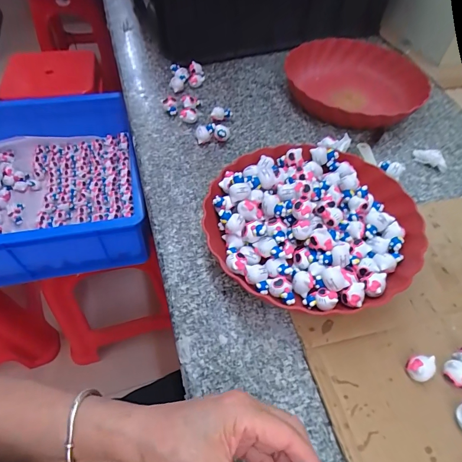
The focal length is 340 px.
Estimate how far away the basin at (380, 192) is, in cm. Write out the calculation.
Edge pixels: (201, 225), (425, 225)
Physical span ≈ 26.7 cm
Span in pixels = 425 - 201 = 224 px
Distance = focal length * physical span / span in pixels = 340 * 26.7 / 224 = 40.5 cm
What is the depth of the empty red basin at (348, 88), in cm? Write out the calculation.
Edge pixels: (286, 76), (430, 88)
Physical span ≈ 25.3 cm
Span in pixels = sqrt((430 - 286)^2 + (88 - 76)^2) = 144 px
Distance = focal length * physical span / span in pixels = 340 * 25.3 / 144 = 59.7 cm
